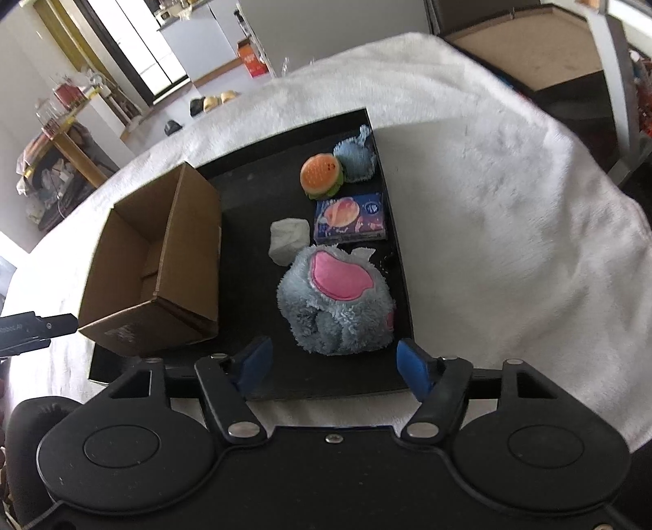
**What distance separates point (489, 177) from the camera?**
~27.4 cm

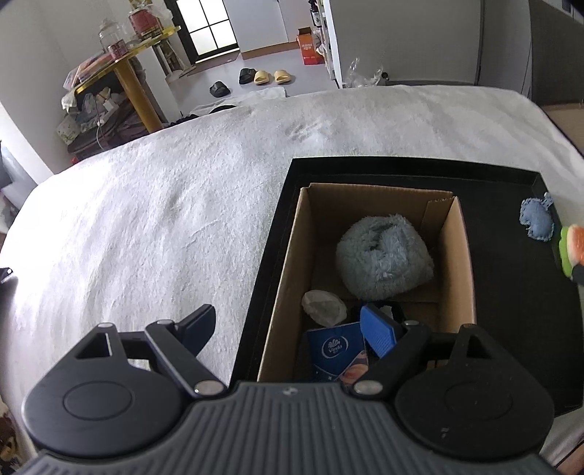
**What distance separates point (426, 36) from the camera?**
~99.1 cm

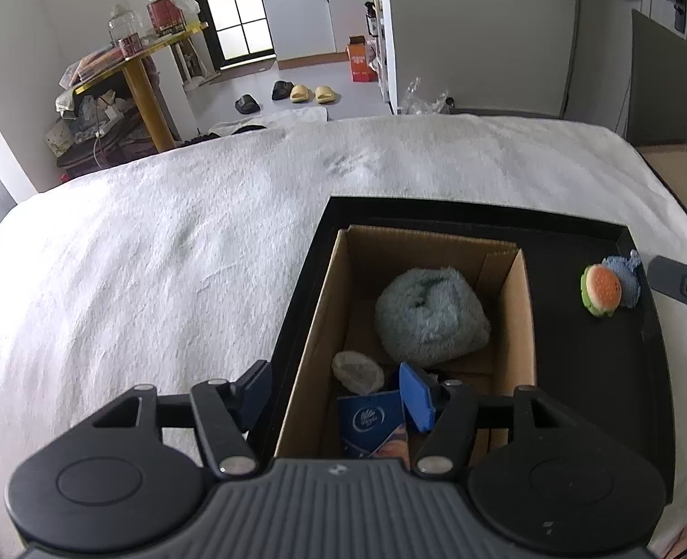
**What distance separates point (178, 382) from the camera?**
~30.2 cm

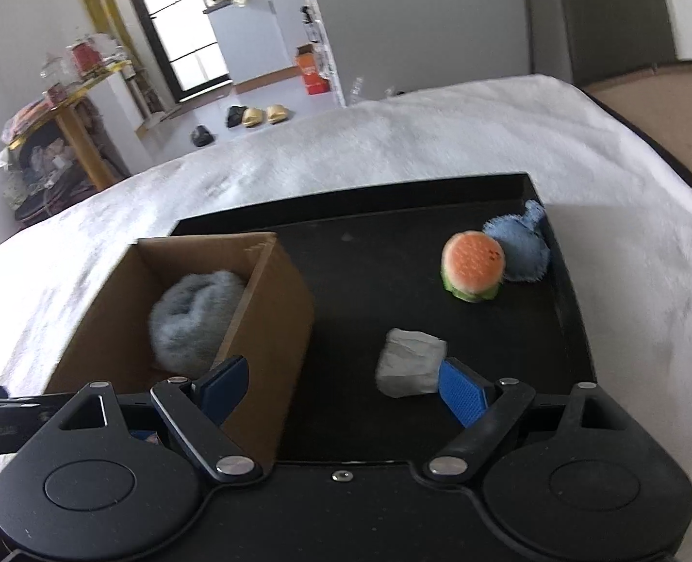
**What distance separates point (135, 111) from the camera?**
~233.5 cm

